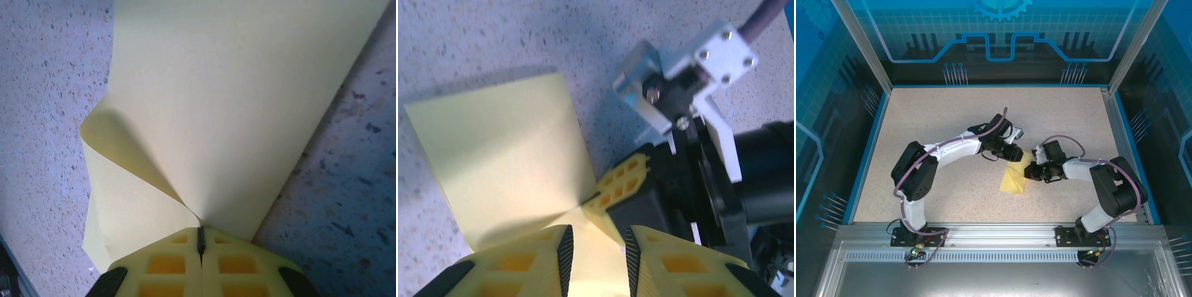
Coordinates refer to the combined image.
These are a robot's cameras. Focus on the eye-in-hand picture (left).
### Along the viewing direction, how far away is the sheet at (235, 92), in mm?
roughly 76 mm

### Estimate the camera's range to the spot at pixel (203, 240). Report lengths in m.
roughly 0.078 m

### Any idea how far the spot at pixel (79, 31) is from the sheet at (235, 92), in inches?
roughly 4.1 in

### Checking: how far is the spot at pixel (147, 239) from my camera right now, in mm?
roughly 118 mm

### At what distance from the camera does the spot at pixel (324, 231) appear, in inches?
roughly 2.6 in

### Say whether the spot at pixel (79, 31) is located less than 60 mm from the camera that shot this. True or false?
false

